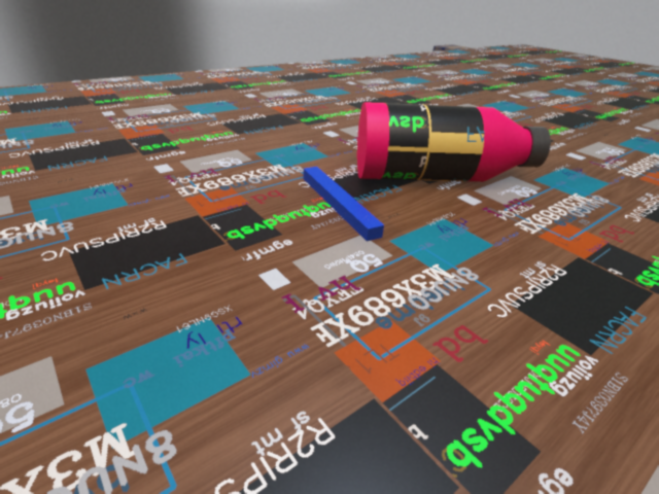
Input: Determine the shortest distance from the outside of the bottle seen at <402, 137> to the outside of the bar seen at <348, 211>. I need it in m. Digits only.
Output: 0.02
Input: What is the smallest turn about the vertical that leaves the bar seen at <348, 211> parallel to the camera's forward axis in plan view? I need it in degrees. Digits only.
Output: 29
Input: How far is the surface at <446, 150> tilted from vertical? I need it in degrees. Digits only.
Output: 10
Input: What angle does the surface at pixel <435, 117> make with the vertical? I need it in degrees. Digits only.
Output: 60
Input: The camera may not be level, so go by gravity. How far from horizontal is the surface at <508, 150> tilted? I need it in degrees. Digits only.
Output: 80
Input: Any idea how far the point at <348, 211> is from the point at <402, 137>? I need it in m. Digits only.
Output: 0.07
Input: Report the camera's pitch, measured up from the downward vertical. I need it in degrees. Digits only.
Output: 56
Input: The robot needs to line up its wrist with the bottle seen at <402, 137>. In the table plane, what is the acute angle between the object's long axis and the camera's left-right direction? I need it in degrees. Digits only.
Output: 2
